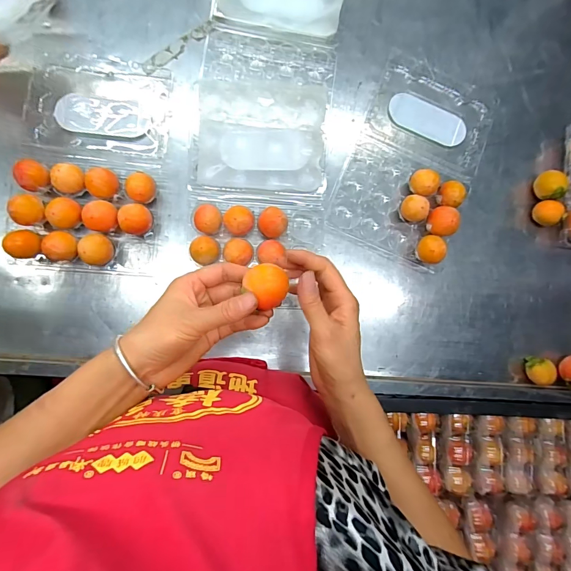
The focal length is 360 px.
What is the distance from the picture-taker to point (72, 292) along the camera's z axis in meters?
0.52

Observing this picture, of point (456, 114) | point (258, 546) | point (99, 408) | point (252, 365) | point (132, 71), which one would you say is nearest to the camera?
point (258, 546)

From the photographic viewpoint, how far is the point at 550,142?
0.61 meters

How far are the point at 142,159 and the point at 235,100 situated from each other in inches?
6.36

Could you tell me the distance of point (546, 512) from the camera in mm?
564

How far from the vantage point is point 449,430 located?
22.12 inches

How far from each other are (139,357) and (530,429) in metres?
0.60

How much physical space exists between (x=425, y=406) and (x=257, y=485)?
334 millimetres

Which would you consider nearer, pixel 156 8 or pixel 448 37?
pixel 156 8

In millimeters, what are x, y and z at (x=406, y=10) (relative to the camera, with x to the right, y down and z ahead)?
(208, -473, 617)

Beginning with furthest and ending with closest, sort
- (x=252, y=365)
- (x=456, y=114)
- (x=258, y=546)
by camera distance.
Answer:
(x=456, y=114) > (x=252, y=365) > (x=258, y=546)

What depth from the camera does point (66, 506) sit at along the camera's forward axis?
18.5cm

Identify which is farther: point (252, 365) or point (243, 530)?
point (252, 365)

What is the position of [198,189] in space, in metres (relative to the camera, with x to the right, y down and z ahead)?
(-0.126, -0.138, 0.519)

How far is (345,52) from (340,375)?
21.00 inches

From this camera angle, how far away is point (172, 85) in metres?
0.55

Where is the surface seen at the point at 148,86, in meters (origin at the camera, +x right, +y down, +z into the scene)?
(-0.209, -0.304, 0.549)

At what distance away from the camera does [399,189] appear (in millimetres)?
564

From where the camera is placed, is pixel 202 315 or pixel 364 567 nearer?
pixel 364 567

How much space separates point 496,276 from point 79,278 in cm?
64.2

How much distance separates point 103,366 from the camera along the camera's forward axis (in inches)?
11.57

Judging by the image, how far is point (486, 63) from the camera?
2.019 feet

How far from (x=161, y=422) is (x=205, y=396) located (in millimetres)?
54
